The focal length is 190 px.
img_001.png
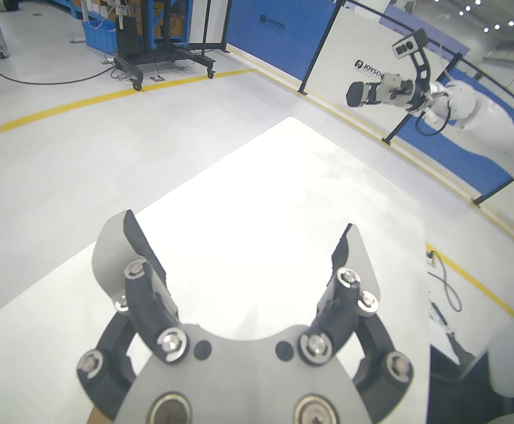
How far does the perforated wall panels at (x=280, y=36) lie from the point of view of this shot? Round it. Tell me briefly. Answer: Approximately 2.60 m.
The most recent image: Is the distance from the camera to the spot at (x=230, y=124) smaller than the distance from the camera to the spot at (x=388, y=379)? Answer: No
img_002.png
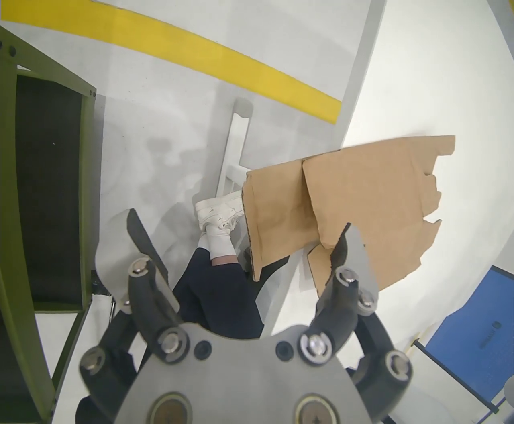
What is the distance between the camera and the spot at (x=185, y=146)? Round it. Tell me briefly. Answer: Looks like 0.68 m.
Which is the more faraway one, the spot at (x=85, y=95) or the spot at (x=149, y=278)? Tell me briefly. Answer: The farther one is the spot at (x=85, y=95).
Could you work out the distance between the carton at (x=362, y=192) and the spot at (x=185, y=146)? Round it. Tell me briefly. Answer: I get 0.65 m.
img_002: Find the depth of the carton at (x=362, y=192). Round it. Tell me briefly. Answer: Estimated at 0.15 m.
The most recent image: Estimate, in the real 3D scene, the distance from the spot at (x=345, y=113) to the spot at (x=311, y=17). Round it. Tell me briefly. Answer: 0.86 m or so.
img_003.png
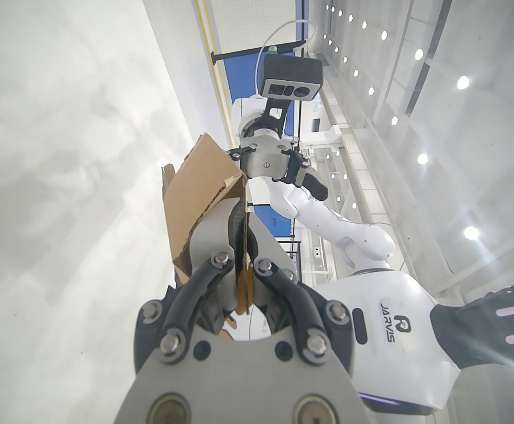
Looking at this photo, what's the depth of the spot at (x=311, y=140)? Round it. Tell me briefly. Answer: Roughly 5.80 m from the viewpoint.
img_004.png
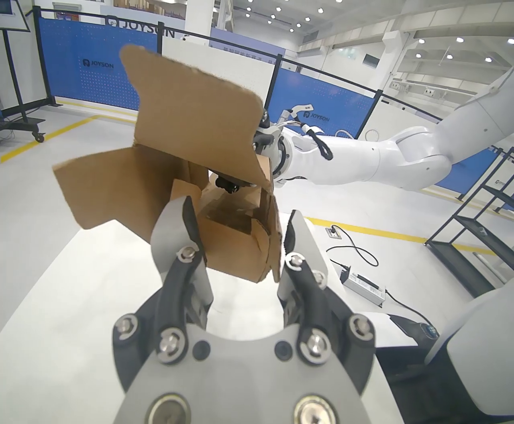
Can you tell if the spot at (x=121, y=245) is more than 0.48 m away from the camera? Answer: No
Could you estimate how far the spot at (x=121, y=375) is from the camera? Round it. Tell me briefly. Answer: I'd say 0.05 m.
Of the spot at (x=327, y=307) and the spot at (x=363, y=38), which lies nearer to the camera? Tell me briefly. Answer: The spot at (x=327, y=307) is nearer.
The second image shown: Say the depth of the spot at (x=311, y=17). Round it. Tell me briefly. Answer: It's 0.67 m away.
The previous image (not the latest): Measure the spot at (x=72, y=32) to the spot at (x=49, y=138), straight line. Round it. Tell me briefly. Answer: Looks like 0.16 m.
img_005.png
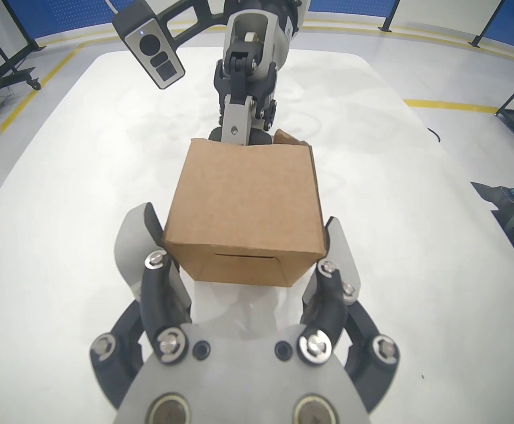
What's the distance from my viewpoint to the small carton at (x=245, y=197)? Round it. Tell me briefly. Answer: It's roughly 0.10 m from the lens.
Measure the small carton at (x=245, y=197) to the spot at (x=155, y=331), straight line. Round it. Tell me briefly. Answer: It's about 0.07 m.
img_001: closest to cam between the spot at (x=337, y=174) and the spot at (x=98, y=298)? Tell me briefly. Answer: The spot at (x=98, y=298), by the look of it.
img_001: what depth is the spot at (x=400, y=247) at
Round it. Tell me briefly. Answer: It's 0.50 m away.
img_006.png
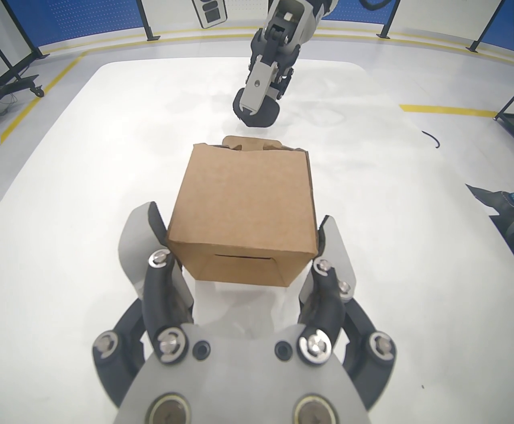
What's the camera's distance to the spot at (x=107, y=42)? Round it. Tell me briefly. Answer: The camera is 2.20 m from the spot at (x=107, y=42).
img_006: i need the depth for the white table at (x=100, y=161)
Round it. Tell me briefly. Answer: About 0.24 m from the camera.
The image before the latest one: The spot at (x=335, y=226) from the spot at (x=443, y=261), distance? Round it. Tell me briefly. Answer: Around 0.16 m.
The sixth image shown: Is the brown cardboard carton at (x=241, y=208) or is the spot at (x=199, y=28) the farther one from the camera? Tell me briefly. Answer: The spot at (x=199, y=28) is further.
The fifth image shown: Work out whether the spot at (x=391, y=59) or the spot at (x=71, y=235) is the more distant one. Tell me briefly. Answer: That's the spot at (x=391, y=59).
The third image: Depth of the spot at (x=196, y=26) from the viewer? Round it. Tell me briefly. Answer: Estimated at 2.01 m.
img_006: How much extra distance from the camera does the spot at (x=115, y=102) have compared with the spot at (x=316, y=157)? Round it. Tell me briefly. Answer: Just about 0.06 m.
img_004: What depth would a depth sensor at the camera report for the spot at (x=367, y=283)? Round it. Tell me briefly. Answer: Somewhere near 1.23 m.
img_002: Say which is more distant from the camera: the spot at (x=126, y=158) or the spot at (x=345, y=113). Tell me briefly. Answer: The spot at (x=126, y=158), by depth.
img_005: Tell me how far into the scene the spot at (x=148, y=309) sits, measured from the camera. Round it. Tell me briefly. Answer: 0.07 m from the camera.
